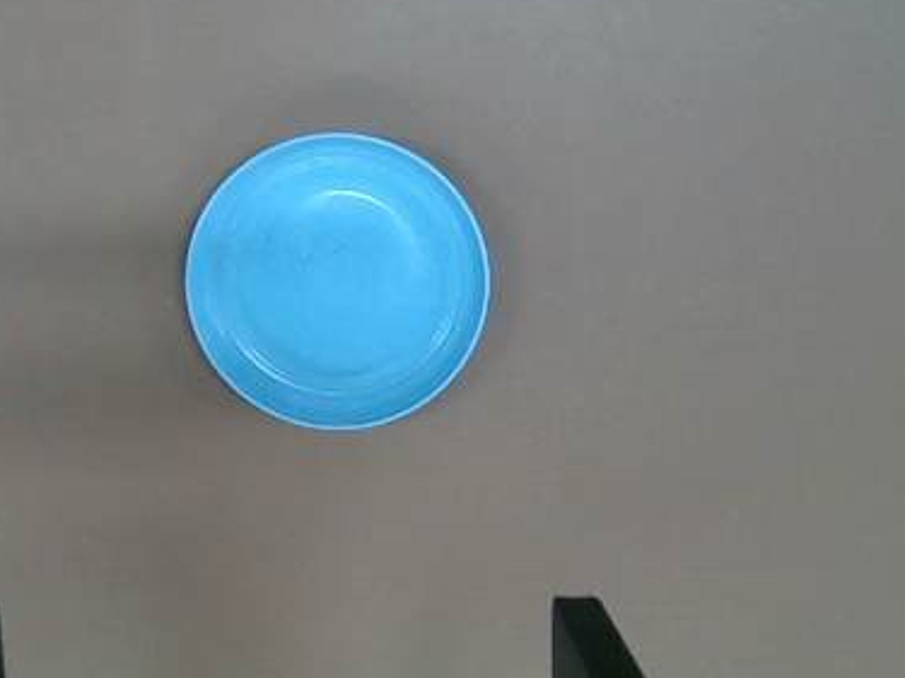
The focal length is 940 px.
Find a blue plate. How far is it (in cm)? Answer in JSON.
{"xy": [336, 278], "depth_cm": 62.7}
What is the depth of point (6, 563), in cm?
68.1
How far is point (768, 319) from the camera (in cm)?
62.7
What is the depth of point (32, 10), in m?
0.601
